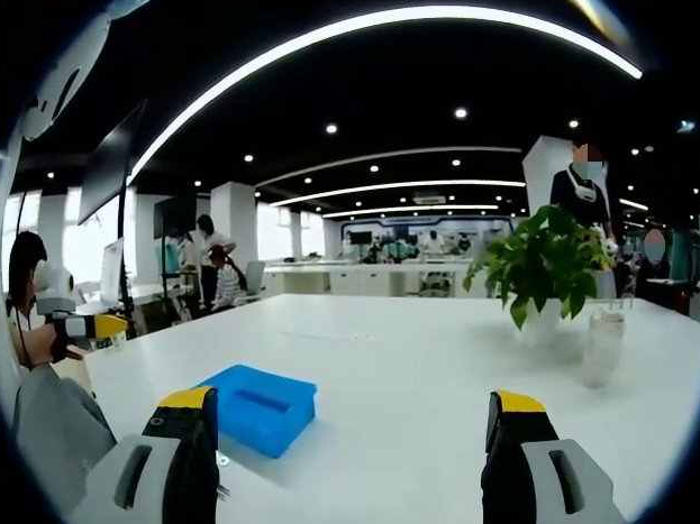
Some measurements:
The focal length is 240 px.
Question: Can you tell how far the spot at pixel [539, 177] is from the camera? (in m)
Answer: 2.3m

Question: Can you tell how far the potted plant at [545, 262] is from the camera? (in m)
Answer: 0.4m

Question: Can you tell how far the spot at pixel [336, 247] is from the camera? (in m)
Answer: 5.6m

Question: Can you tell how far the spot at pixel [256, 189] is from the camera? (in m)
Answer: 4.8m

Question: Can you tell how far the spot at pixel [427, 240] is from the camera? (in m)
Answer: 5.1m

